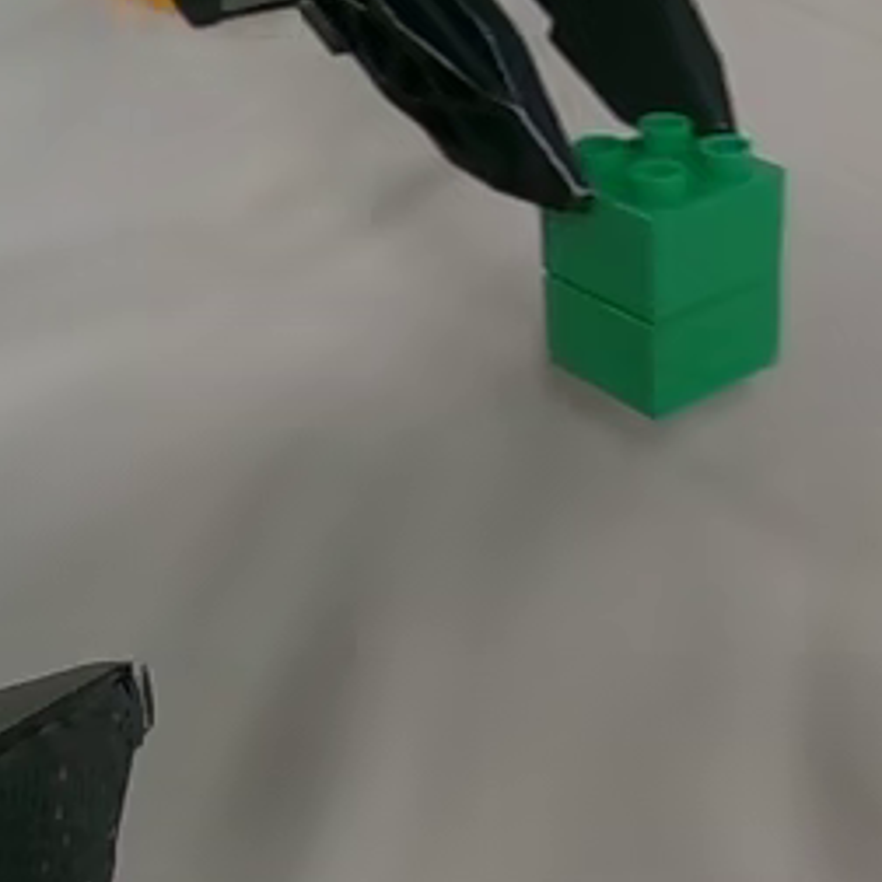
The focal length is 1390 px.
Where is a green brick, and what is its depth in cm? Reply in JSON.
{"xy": [677, 229], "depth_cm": 25.1}
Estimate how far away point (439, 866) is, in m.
0.196
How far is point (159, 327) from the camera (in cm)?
30.9
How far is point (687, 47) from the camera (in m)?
0.275
